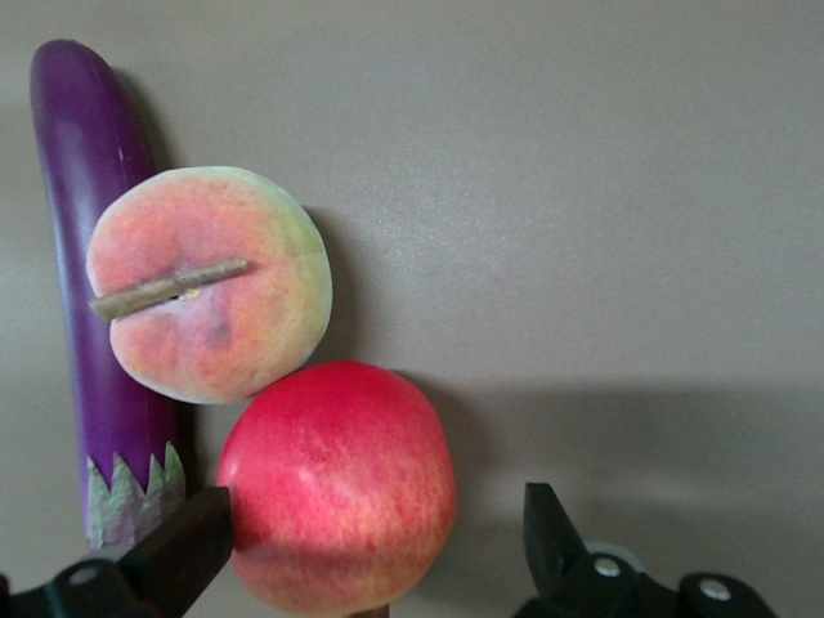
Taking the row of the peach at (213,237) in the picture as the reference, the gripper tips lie below it.
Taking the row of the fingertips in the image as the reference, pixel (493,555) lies below it.
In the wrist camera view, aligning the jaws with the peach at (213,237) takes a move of 1.9 inches left and 3.3 inches up.
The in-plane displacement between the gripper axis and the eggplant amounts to 4.5 inches left and 4.7 inches up.
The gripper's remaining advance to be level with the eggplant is 1.7 inches.
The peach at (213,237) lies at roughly 5.8 inches from the camera.
